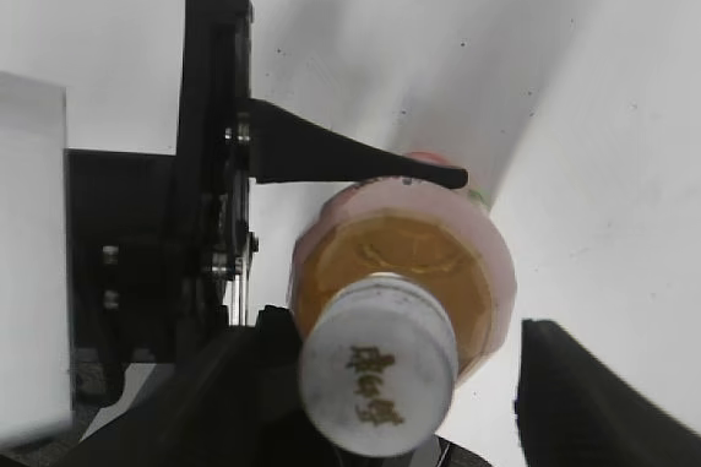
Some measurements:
**Question:** Would you say the white cap at column 380, row 349 is narrower than 65 mm? Reply YES or NO.
**Answer:** YES

**Question:** Relative to the white cap at column 380, row 349, where is the bottle at column 401, row 294 along the camera's left/right, up/down and forward/back axes? Use millimetres.
**Answer:** 4 mm right, then 9 mm up, then 7 mm forward

